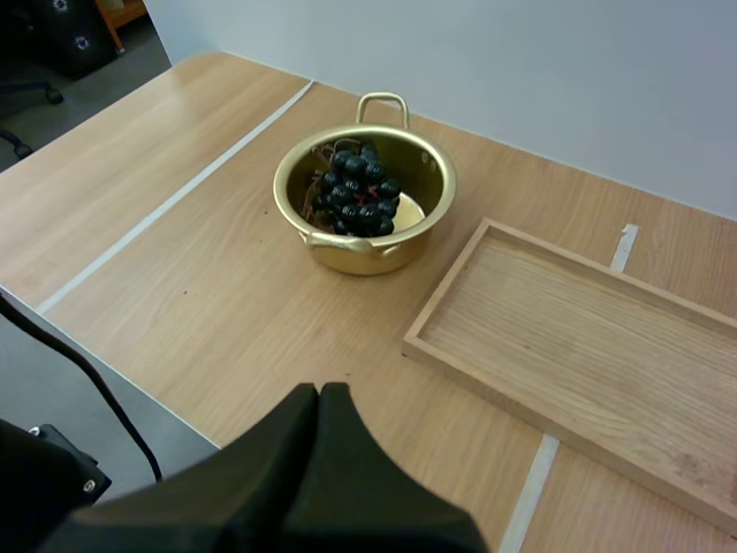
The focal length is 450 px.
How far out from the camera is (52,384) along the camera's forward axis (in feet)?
3.881

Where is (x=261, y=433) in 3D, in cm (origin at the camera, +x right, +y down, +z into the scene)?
(-2.1, 2.9, 8.4)

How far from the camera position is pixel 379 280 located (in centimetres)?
42.7

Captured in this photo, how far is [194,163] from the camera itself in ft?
1.774

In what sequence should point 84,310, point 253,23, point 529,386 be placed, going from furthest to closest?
point 253,23 > point 84,310 > point 529,386

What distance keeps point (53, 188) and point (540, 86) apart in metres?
0.564

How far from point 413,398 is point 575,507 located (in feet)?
0.439

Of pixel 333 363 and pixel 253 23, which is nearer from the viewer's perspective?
pixel 333 363

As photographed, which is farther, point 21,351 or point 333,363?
point 21,351

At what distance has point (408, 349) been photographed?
1.210ft

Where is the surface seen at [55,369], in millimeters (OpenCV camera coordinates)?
(-860, 243, 1208)

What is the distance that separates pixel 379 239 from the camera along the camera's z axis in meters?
0.365

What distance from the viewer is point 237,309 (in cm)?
41.3

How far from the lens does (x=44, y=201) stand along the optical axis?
20.08 inches

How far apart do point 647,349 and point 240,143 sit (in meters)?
0.494

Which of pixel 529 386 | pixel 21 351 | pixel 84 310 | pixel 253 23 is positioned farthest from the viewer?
pixel 21 351

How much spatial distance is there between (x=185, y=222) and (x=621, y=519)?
468 millimetres

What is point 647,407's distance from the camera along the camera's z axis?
1.110 feet

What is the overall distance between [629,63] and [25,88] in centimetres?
237.9

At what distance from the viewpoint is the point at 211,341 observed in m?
0.393

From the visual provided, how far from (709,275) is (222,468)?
0.489m

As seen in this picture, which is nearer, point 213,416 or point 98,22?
point 213,416

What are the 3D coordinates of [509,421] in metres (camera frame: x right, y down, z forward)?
(0.106, 0.108, 0.343)
